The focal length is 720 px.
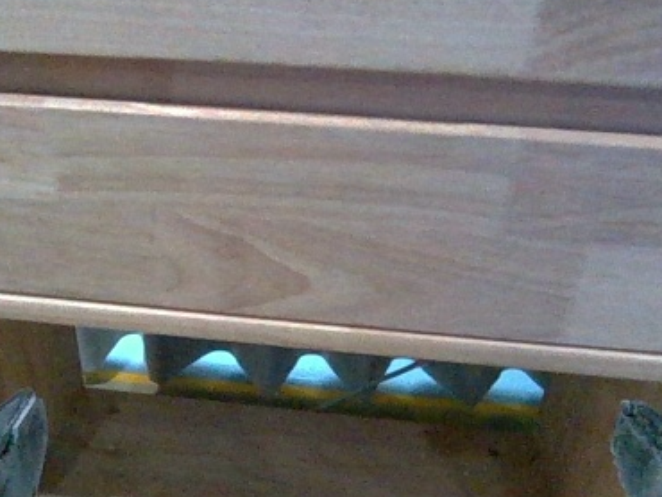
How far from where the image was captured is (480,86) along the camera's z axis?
36.1 centimetres

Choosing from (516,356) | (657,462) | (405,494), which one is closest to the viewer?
(657,462)

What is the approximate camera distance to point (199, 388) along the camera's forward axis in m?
0.922

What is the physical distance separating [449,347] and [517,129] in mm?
138

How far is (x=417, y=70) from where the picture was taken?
0.353 metres

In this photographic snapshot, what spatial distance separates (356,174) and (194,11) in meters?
0.116

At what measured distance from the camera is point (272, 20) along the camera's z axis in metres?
0.343

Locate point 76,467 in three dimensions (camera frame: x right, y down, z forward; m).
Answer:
(-0.282, 0.243, 0.761)

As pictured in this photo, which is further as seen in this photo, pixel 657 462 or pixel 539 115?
pixel 539 115

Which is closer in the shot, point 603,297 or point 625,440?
point 625,440

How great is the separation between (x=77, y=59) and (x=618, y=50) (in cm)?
26.4

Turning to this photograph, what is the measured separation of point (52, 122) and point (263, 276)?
0.478ft

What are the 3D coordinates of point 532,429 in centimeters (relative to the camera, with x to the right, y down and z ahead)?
(23.9, 21.7, 87.0)

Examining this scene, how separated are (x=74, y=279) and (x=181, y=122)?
0.131 metres

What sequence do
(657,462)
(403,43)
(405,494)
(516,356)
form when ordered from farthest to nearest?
1. (405,494)
2. (516,356)
3. (403,43)
4. (657,462)

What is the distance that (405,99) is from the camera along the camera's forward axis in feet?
1.206

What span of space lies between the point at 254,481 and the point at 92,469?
0.594ft

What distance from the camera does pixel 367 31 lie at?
1.128 feet

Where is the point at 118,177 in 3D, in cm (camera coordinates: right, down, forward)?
(-11.8, -3.9, 38.9)

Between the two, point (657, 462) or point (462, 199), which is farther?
point (462, 199)

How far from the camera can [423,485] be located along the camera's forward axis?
2.556 feet

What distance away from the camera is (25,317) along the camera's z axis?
44.2 cm

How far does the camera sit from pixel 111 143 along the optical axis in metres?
0.379
